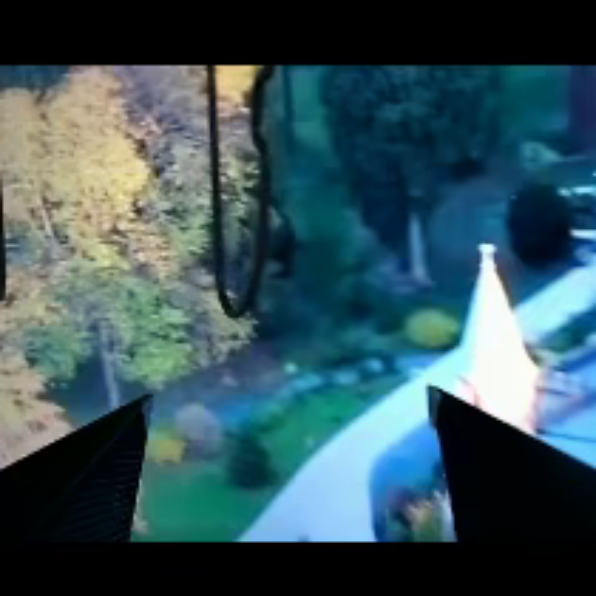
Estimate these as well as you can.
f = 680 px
Operator: depth of pixel column 481, row 129
No need to be exact.
Robot: 28 centimeters.
Operator: Judging from the image, how far is pixel column 393, row 517 from pixel column 259, row 202? No need to be exact.
Robot: 15 centimeters.
Operator: At what distance from the camera does pixel column 393, row 517 appear? No need to be exact.
Robot: 30 centimeters.
Operator: How far is pixel column 483, row 398 from pixel column 251, row 313? No need to be exact.
Robot: 11 centimeters.
Operator: Compare the depth of pixel column 52, row 273 and pixel column 483, row 398. Which is farther?
Robot: Pixel column 52, row 273.
Operator: Is it more than 50 centimeters from the camera to pixel column 251, row 313? (yes/no)
Robot: No.
